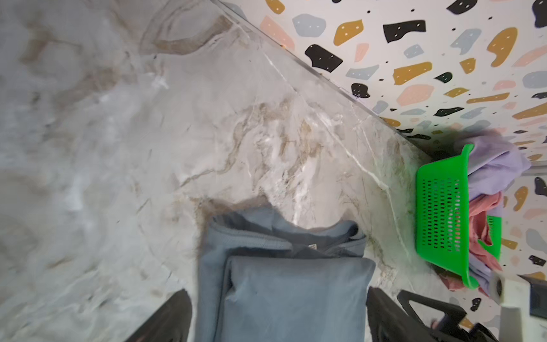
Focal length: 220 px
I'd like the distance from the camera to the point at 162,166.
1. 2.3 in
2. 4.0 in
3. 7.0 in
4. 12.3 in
3. 7.0 in

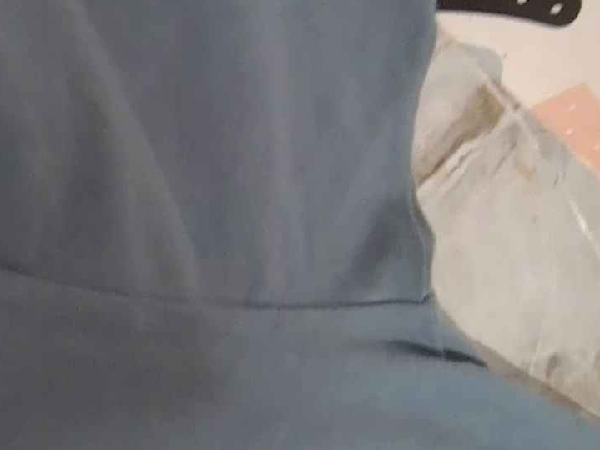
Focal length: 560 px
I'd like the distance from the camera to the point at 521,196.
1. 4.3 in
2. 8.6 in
2. 8.6 in

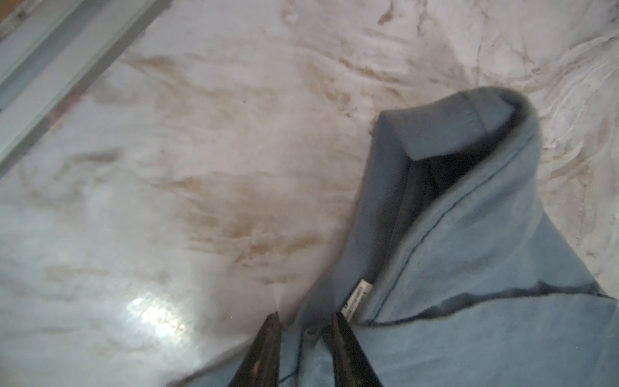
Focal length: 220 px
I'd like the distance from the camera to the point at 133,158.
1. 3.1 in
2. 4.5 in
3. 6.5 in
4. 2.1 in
1. 3.1 in

